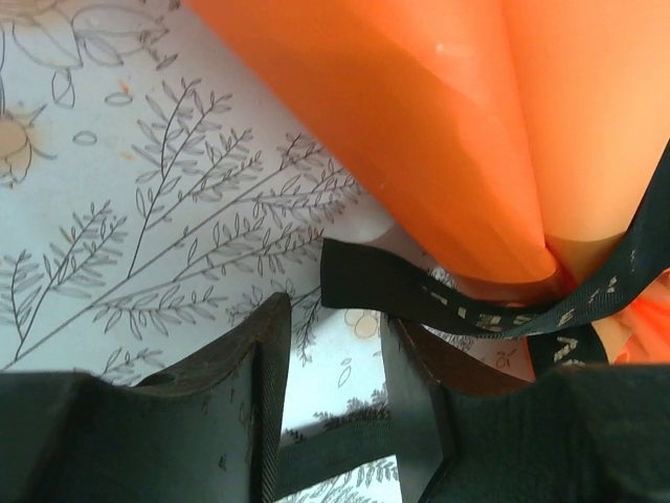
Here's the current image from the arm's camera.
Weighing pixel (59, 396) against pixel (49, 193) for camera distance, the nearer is pixel (59, 396).
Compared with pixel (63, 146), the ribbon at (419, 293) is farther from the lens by 2.8 cm.
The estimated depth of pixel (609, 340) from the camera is 14.5 cm.
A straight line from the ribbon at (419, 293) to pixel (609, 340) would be 6.9 cm long.
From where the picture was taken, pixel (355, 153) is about 9.8 cm away.
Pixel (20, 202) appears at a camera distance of 12.0 cm.
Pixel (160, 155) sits 13.2 cm from the camera.
